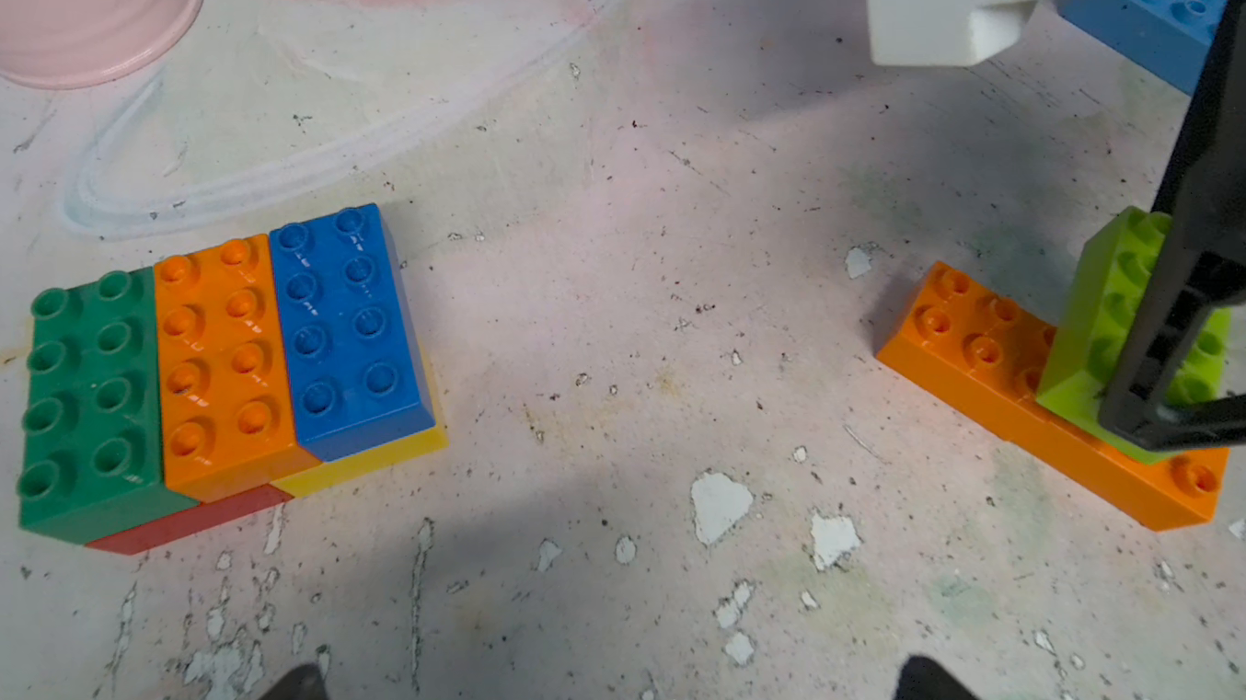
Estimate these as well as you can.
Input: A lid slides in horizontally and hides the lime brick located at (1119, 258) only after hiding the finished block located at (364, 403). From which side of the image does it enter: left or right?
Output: Left
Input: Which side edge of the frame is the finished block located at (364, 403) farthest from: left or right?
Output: Right
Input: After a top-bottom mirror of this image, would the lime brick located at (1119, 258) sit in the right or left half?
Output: Right
